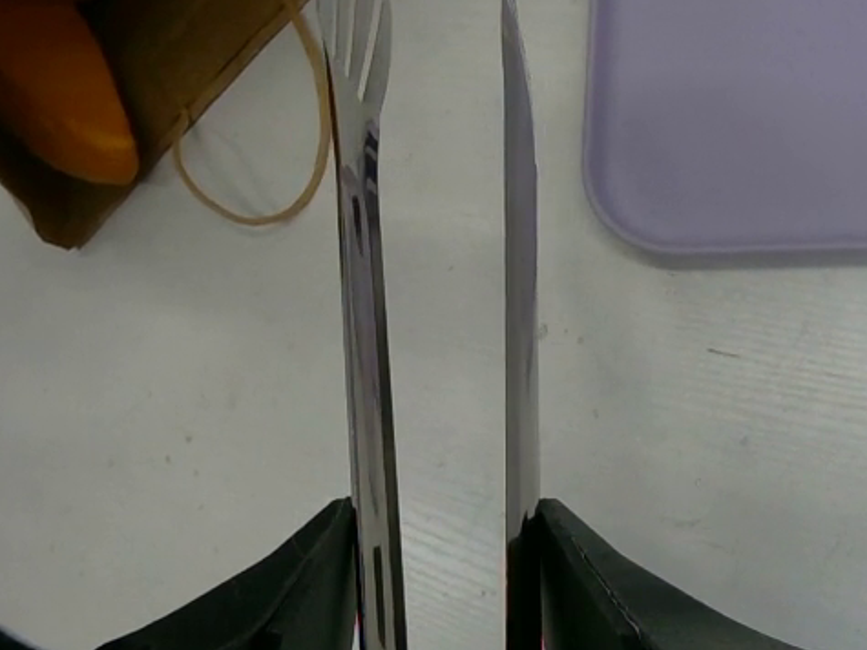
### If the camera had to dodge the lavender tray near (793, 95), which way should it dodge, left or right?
left

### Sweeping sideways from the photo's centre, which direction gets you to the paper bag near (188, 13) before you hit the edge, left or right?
left

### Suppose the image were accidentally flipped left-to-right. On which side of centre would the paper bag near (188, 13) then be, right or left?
right

